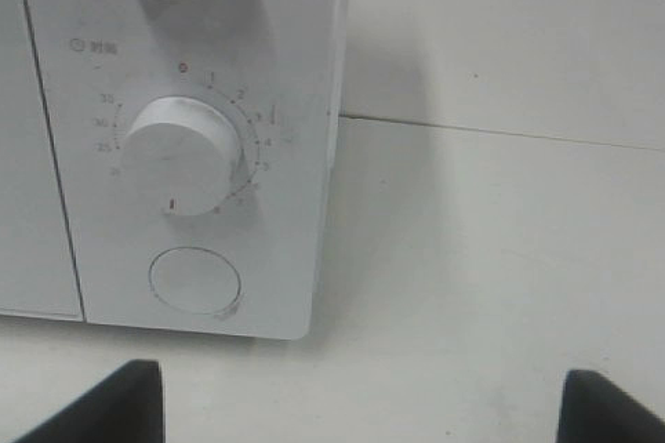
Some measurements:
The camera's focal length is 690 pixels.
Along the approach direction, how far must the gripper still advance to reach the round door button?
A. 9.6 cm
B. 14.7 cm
B. 14.7 cm
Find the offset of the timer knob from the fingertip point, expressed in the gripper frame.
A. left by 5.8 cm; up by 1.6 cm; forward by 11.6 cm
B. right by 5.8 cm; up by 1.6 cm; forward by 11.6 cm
A. left by 5.8 cm; up by 1.6 cm; forward by 11.6 cm
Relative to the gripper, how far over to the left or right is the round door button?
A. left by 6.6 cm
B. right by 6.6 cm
A. left by 6.6 cm
